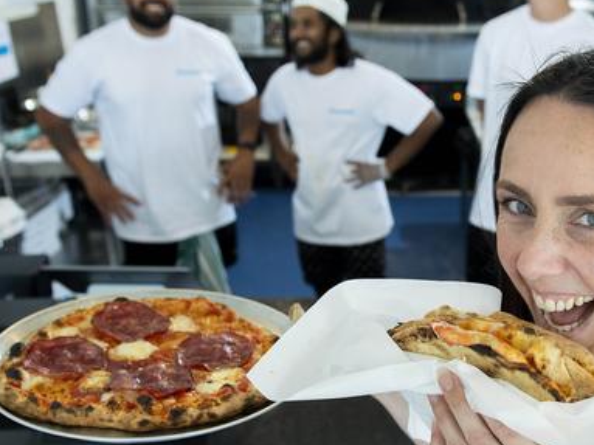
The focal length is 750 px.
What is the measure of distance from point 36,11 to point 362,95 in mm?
2792

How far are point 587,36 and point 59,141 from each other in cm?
212

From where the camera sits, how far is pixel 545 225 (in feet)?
3.17

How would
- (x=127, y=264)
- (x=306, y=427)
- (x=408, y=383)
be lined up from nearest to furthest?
(x=408, y=383)
(x=306, y=427)
(x=127, y=264)

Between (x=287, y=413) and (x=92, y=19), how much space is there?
4.62 metres

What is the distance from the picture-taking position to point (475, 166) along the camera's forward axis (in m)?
4.45

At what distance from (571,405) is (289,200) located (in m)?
4.94

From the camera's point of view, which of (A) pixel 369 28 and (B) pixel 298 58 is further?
(A) pixel 369 28

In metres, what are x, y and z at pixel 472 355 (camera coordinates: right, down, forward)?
(0.21, 0.16, 0.88)

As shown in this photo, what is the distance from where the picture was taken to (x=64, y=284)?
1.98 meters

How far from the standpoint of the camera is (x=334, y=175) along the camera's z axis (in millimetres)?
2958

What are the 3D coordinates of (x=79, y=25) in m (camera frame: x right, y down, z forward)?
(-1.56, -1.43, 5.58)

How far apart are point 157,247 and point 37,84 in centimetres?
223

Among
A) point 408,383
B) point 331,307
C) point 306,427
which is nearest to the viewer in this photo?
point 408,383

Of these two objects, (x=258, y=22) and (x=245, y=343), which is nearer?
(x=245, y=343)

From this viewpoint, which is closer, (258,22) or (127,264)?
(127,264)

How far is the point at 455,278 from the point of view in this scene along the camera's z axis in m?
4.35

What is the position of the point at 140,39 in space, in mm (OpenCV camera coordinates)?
(-603, -709, 2965)

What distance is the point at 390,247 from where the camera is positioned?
4.83m

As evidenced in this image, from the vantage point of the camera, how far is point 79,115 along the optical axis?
4624mm

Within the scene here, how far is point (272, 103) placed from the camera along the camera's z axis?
10.4ft

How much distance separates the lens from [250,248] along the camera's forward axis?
16.1 feet

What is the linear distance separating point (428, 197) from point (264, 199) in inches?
49.7
